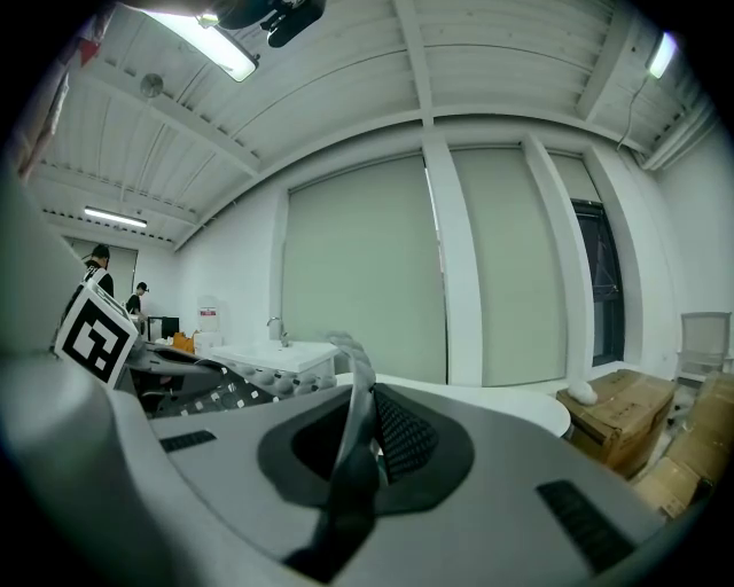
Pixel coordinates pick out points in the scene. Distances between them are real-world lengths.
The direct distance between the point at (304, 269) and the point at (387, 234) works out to 3 ft.
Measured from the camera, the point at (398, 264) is 4 ft away.
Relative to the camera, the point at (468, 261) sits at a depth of 3 ft.
